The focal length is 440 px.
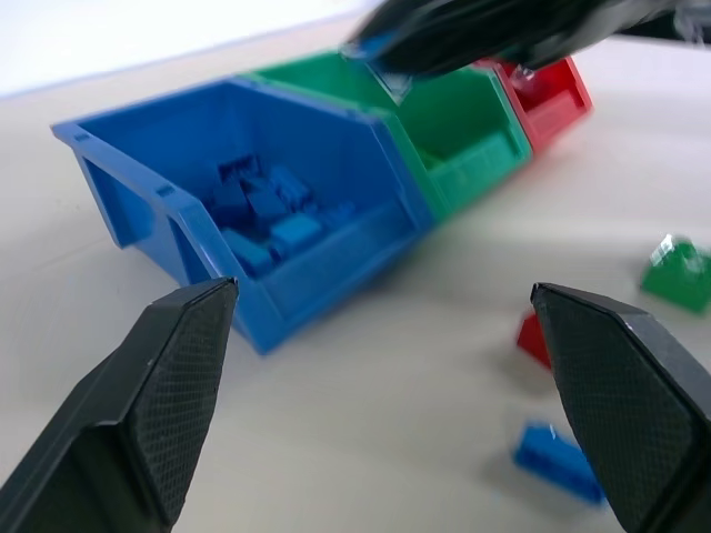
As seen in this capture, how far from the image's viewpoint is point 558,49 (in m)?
0.19

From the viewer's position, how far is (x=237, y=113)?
0.991ft

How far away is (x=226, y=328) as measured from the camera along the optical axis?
9.4 centimetres

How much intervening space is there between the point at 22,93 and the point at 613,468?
2.316ft

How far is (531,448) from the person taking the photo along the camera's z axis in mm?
158

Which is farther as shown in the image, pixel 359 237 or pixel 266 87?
pixel 266 87

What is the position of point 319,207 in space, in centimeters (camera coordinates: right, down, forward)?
(-2.3, -4.0, 28.6)

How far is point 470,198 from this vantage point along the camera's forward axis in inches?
10.47

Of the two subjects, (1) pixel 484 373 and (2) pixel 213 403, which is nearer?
(2) pixel 213 403

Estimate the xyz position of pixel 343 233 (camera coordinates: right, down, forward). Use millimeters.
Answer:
(-6, -16, 209)

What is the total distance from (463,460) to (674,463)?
11.4cm

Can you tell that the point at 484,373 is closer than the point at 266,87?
Yes

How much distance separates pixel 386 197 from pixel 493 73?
0.460 feet

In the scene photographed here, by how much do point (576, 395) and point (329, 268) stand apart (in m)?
0.13

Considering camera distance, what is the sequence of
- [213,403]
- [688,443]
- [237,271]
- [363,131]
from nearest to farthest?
[688,443] < [213,403] < [237,271] < [363,131]

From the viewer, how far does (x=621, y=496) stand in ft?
0.23

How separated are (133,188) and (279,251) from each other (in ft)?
0.23

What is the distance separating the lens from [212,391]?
0.277 feet

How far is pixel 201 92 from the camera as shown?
28.4 centimetres

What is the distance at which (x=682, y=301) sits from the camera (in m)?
0.23

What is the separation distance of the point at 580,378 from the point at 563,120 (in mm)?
324

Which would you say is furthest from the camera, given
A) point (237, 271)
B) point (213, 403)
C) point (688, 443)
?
point (237, 271)

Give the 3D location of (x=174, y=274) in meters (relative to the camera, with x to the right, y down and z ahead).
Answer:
(-0.102, 0.004, 0.246)
